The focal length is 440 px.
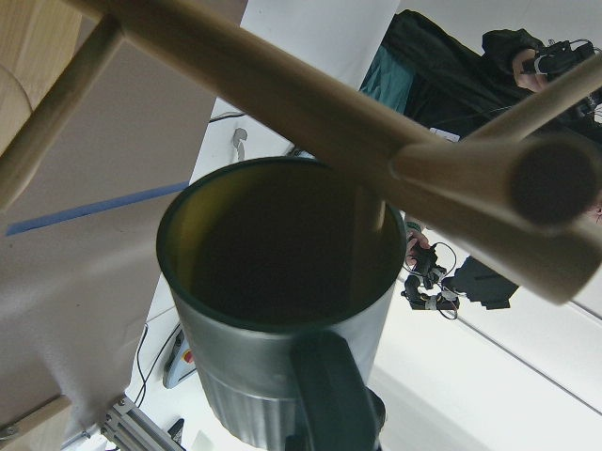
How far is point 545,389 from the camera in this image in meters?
2.128

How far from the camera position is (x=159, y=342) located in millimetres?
917

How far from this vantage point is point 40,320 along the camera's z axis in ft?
1.325

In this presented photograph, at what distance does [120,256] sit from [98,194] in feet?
0.320

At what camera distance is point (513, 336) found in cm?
216.8

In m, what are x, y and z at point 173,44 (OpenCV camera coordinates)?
(-0.044, -0.063, 0.150)

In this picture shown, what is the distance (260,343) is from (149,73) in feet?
0.984

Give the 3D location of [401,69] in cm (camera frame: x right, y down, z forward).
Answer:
(28.9, -46.1, 126.7)

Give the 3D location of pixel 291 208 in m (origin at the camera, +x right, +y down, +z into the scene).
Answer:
(-0.004, -0.008, 0.170)

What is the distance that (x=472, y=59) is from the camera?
132.0cm

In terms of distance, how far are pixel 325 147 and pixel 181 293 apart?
6.1 centimetres

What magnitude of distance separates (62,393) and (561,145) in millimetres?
588

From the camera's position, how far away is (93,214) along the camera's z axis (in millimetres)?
383

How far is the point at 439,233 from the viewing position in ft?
0.421

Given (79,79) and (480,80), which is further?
(480,80)

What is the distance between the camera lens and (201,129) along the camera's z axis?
1.461ft

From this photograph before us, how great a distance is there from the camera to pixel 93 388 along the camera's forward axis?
22.22 inches

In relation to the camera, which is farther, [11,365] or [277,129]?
[11,365]

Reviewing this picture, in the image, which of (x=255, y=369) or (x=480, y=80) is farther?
(x=480, y=80)

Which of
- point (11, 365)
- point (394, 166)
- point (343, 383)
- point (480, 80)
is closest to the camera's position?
point (343, 383)

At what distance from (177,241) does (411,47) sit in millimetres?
1306

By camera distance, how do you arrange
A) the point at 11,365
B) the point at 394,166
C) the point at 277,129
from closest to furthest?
the point at 394,166 → the point at 277,129 → the point at 11,365

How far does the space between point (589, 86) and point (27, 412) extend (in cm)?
56.6
